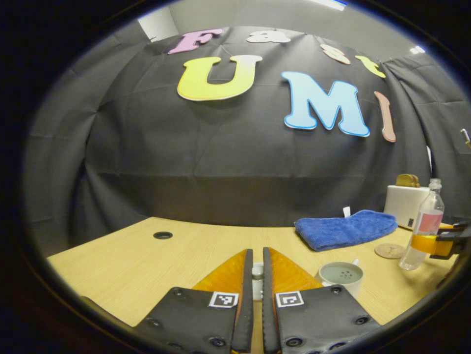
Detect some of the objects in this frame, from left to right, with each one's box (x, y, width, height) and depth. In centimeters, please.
1. yellow letter U: [177, 55, 85, 46]; 48.1 cm
2. blue letter M: [281, 71, 88, 66]; 52.5 cm
3. blue towel: [295, 210, 102, 42]; 36.4 cm

